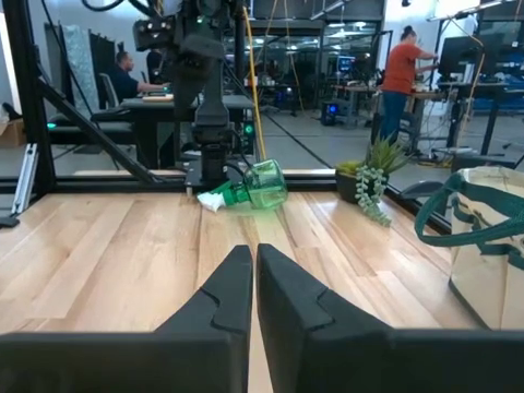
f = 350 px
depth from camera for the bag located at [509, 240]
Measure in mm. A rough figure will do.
Estimated at 294 mm.
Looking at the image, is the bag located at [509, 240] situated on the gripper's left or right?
Should be right.
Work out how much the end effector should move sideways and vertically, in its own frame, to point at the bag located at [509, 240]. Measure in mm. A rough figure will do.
It's 232 mm right and 80 mm down in the gripper's frame.
